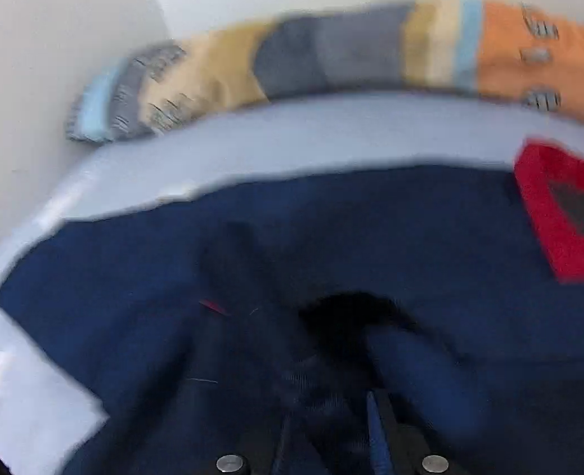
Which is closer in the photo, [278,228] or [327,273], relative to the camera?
[327,273]

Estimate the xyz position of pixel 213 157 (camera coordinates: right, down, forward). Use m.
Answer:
(-0.102, -0.107, 0.437)

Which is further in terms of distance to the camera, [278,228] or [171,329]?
[278,228]

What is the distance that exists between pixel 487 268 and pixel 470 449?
4.13 inches

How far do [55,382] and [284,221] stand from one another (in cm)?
23.5

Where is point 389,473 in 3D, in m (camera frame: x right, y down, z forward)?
(0.023, 0.057, 0.067)

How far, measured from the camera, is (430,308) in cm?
16.3

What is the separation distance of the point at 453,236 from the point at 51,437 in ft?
1.06

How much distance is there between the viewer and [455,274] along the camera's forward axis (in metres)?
0.17

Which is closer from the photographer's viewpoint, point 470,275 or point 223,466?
point 223,466

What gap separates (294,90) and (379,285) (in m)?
0.41

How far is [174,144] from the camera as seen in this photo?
54.5 cm

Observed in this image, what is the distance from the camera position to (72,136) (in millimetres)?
769

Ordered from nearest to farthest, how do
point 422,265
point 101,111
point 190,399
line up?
point 190,399 → point 422,265 → point 101,111

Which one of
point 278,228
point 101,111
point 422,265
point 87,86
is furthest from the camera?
point 87,86

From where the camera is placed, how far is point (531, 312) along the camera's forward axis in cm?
14.4

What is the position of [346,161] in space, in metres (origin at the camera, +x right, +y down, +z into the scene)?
(0.050, -0.074, 0.324)

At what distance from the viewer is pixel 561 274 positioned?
153mm

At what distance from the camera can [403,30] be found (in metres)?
0.36

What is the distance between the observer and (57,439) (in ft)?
0.59

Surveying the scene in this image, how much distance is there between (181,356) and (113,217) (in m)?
0.26

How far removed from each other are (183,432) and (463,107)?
1.406 feet

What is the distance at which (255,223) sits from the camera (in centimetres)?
25.9
